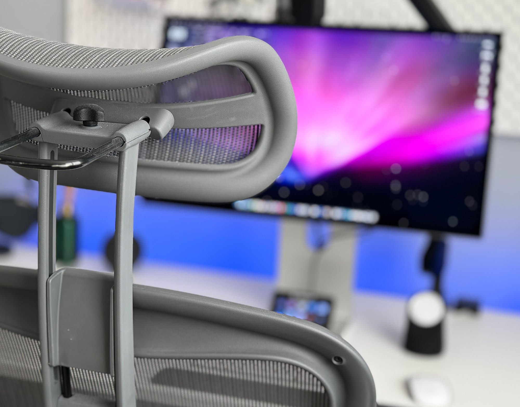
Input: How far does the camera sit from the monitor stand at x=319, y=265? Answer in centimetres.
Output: Estimated at 162.4 centimetres.
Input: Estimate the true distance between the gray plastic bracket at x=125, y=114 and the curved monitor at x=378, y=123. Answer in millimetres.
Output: It's about 637 millimetres.
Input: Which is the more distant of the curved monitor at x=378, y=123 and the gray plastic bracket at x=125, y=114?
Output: The curved monitor is deeper.
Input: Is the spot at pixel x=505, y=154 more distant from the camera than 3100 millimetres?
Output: No.
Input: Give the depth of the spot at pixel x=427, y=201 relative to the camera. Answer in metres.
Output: Looks like 1.493 metres.
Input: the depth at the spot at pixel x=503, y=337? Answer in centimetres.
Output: Depth: 155.3 centimetres.
